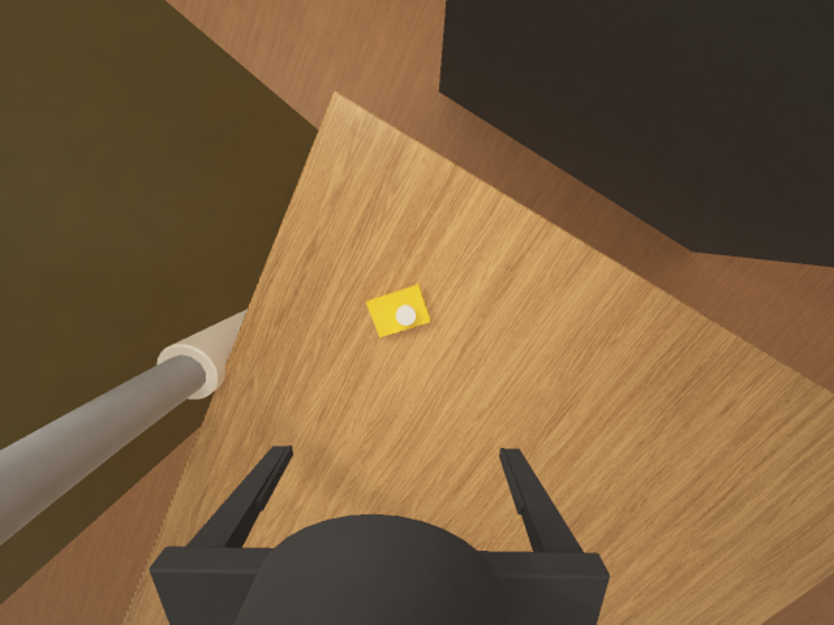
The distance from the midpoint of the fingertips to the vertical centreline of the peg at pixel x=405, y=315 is 3.2 cm.
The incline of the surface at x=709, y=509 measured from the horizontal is 0°.
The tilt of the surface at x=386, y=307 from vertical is 90°.
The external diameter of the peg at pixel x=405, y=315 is 2.7 cm.
